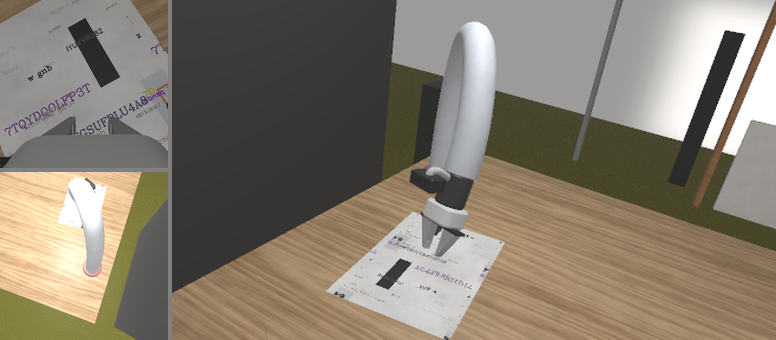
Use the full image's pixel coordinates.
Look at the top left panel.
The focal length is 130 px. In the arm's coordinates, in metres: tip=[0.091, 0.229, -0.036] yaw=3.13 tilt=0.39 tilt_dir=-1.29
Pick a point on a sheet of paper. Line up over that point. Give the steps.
Sheet of paper: pixel (88, 77)
Going straight down, the gripper lands at: (93, 120)
Offset right in the picture ≈ -0.007 m
Offset up in the picture ≈ 0.048 m
Picture right, in the arm's axes = (cos(yaw), sin(yaw)) = (cos(3.13), sin(3.13)) = (-1.000, 0.012)
Picture up, in the arm's axes = (-sin(yaw), cos(yaw)) = (-0.012, -1.000)
Move = offset right × picture right + offset up × picture up = -0.007 × (-1.000, 0.012) + 0.048 × (-0.012, -1.000) = (0.006, -0.048) m
Goal = tip + move = (0.091, 0.229) + (0.006, -0.048) = (0.097, 0.181) m
Distance to move = √(0.006² + (-0.048)²) = 0.048 m
Lined up before moving (within 0.02 m)? 0.048 ≥ 0.02, so no
